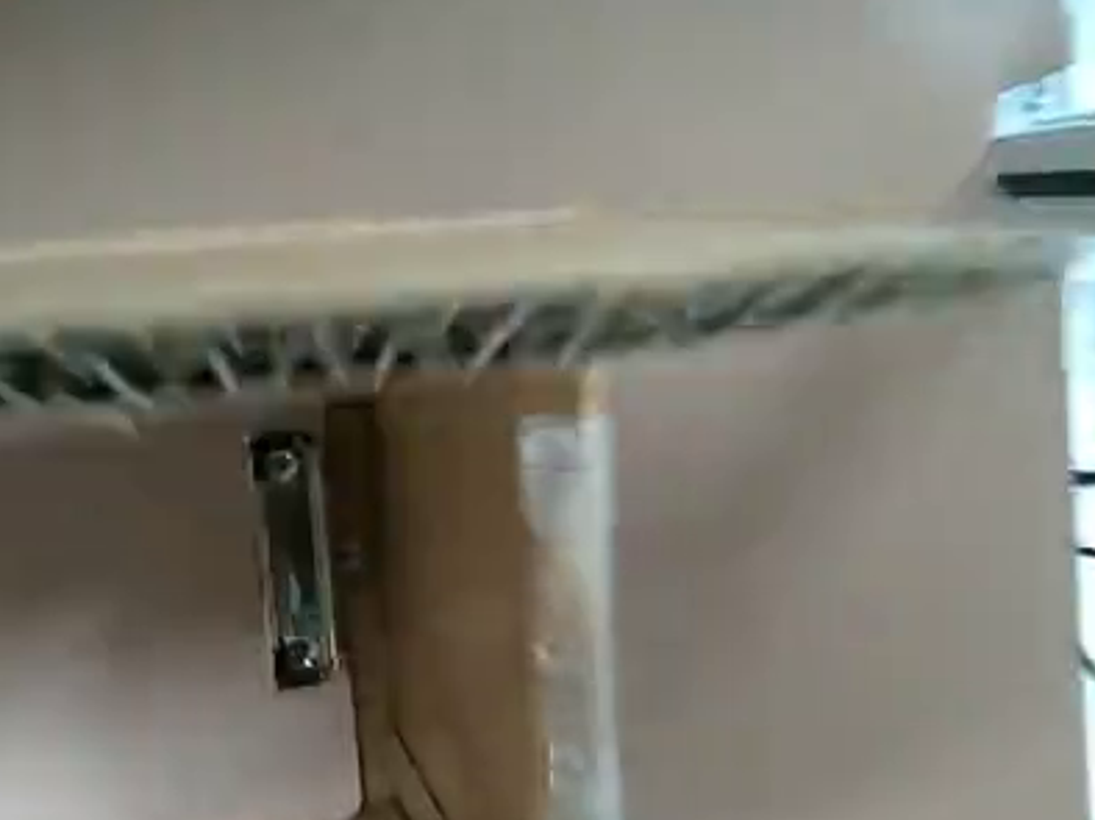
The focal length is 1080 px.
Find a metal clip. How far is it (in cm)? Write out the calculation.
Pixel: (282, 457)
Opposite edges: (281, 433), (309, 684)
Apparent span = √((309 − 281)² + (684 − 433)²) = 253 px
Actual span ≈ 10.0 cm
Distance from the camera = focal length × actual span / apparent span = 1080 × 10.0 / 253 = 42.7 cm
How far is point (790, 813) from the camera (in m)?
0.515
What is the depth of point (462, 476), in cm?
28.1
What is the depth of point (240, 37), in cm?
35.4
